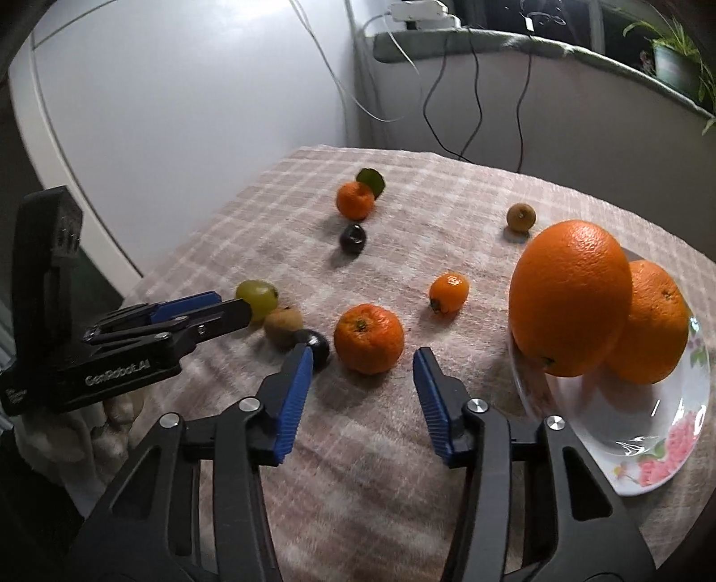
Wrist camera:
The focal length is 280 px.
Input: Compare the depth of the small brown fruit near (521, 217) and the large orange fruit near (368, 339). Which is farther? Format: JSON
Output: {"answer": "small brown fruit"}
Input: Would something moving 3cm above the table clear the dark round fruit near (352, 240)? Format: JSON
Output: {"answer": true}
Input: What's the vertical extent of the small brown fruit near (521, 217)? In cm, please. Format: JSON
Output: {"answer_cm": 2.2}
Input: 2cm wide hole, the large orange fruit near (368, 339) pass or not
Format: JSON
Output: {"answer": false}
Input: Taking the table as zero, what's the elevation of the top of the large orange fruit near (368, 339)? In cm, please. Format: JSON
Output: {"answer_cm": 3.2}
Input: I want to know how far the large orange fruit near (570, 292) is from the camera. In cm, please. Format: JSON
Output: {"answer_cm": 8.1}
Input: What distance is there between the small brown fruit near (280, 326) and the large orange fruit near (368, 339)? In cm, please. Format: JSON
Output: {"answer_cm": 6.4}
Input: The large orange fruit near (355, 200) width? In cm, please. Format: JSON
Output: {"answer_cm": 3.7}
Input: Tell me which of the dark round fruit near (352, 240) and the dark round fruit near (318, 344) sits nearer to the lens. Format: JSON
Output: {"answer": "dark round fruit near (318, 344)"}
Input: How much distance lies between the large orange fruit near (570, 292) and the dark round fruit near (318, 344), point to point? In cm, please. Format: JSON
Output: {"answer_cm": 13.5}
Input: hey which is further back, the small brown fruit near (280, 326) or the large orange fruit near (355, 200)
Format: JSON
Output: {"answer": "large orange fruit"}
